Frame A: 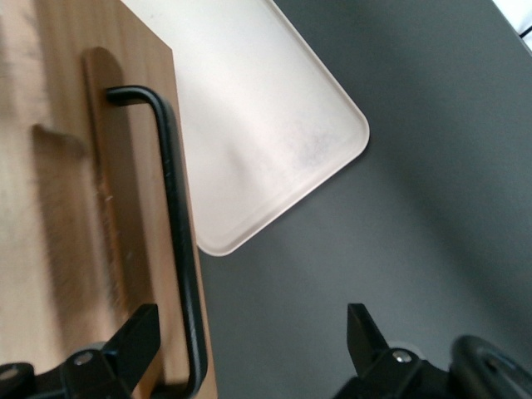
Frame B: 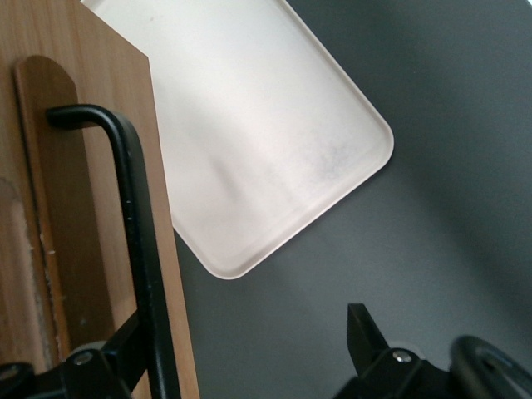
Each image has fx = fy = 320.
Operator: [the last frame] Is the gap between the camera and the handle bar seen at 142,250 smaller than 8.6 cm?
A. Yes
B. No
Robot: B
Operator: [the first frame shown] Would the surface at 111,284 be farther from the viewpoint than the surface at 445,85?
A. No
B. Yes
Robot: A
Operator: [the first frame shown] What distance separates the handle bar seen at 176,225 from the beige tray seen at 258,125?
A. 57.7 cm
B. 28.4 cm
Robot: B
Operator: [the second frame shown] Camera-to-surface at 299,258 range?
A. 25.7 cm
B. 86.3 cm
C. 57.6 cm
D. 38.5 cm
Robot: D
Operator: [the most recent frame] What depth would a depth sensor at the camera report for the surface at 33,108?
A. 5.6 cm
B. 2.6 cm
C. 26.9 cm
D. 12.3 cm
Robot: D
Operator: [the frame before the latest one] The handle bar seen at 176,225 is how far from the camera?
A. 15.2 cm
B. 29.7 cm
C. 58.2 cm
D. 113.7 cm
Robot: A
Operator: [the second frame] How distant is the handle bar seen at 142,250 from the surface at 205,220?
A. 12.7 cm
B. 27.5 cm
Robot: B
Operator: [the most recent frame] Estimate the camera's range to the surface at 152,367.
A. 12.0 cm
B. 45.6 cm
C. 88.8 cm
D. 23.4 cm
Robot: A
